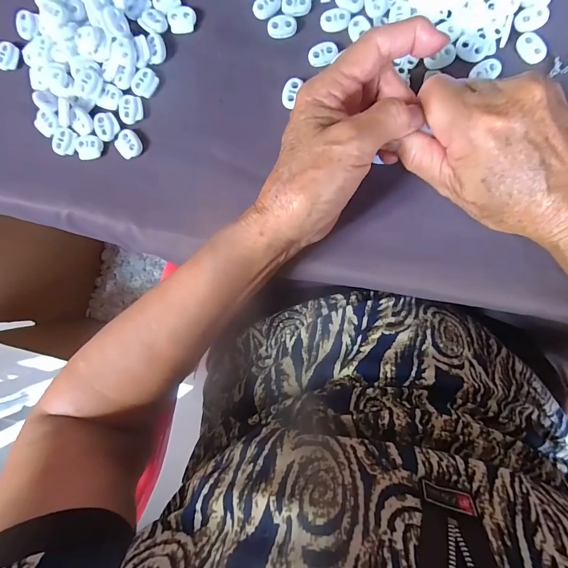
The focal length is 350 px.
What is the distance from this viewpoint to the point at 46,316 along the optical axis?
2.287 ft

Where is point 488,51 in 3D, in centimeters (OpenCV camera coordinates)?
(14.8, -16.7, 25.0)

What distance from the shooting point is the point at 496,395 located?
23.7cm

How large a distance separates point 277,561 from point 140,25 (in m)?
0.363

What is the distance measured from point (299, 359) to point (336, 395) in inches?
1.79

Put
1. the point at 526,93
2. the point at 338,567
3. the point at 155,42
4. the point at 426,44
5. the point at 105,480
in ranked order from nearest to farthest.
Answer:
the point at 338,567
the point at 526,93
the point at 426,44
the point at 105,480
the point at 155,42

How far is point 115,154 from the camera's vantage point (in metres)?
0.289

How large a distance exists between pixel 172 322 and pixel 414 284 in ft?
0.604

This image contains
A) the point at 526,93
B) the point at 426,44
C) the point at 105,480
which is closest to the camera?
the point at 526,93

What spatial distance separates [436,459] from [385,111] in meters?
0.188

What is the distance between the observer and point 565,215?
0.189 metres

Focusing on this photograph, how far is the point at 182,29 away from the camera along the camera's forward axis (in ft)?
0.916

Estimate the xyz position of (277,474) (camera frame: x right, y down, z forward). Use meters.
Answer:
(-0.003, 0.098, 0.177)

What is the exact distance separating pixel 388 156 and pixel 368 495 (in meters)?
0.203

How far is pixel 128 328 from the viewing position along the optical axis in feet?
0.781

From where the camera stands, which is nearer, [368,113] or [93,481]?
[368,113]

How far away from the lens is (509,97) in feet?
0.565

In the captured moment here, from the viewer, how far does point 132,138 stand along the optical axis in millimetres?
284

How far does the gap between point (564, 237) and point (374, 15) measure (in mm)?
207

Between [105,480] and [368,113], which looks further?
[105,480]

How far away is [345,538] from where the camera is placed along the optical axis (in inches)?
5.73

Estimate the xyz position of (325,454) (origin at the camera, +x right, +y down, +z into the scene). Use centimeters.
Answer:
(2.2, 9.1, 18.3)
